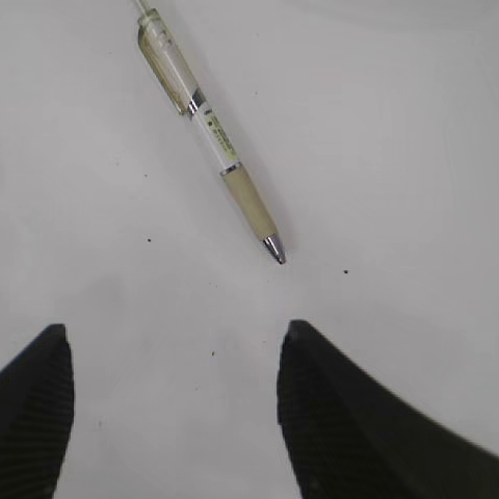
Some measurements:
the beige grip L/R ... right
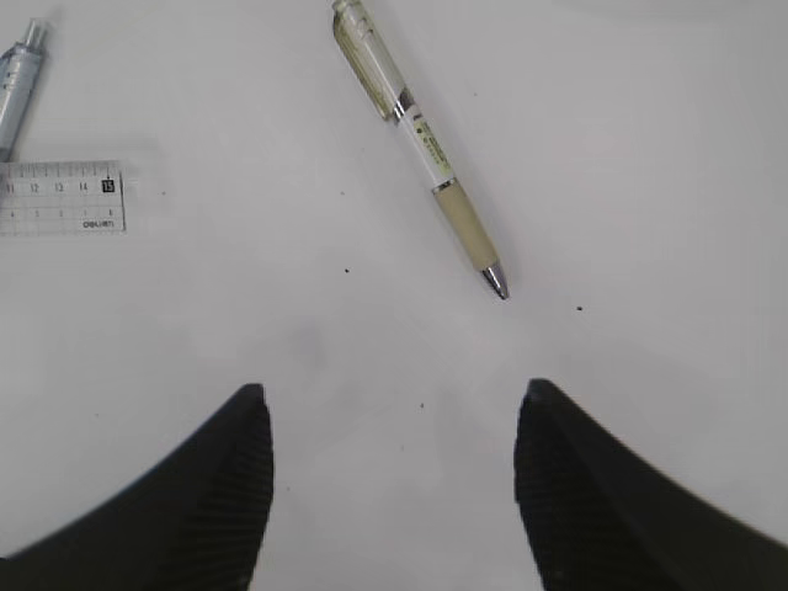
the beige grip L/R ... right
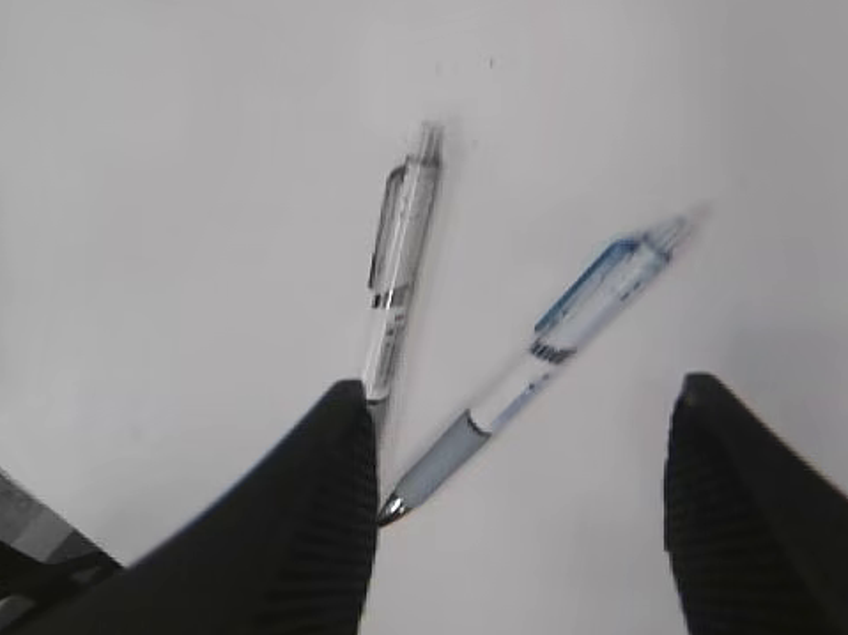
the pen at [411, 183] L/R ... left
